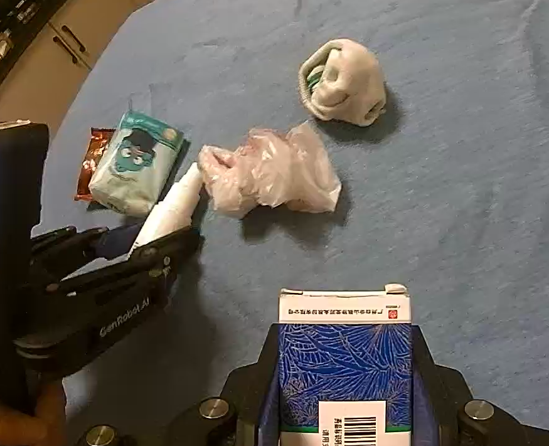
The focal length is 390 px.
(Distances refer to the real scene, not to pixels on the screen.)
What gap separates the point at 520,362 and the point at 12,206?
0.233 m

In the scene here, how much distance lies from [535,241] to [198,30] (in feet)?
1.396

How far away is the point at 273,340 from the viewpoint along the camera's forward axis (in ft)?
0.338

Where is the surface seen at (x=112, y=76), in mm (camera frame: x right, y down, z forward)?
(-227, -196, 466)

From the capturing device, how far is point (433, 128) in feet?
0.748

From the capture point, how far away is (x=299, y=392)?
9.2cm

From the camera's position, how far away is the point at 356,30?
0.306m

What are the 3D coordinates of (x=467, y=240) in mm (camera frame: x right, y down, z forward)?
(102, 9, 187)

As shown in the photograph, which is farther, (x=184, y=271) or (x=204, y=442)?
(x=184, y=271)

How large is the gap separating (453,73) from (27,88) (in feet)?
3.825

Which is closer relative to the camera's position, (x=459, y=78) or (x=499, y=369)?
(x=499, y=369)

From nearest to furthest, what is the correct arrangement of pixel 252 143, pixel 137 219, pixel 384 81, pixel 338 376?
1. pixel 338 376
2. pixel 252 143
3. pixel 384 81
4. pixel 137 219

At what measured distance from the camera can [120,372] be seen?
242 millimetres

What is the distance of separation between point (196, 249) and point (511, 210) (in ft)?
0.658

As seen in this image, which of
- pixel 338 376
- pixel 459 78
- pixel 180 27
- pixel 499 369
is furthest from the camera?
pixel 180 27

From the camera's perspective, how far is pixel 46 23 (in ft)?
3.156

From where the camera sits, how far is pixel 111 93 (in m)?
0.441

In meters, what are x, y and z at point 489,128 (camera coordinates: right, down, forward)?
(0.134, -0.062, 0.212)

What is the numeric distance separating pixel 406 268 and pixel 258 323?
8.9 cm

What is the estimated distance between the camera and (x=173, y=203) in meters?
0.259

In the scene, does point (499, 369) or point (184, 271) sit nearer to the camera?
point (499, 369)

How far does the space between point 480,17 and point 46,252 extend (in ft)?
1.230

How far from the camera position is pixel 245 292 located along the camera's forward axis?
0.229 metres
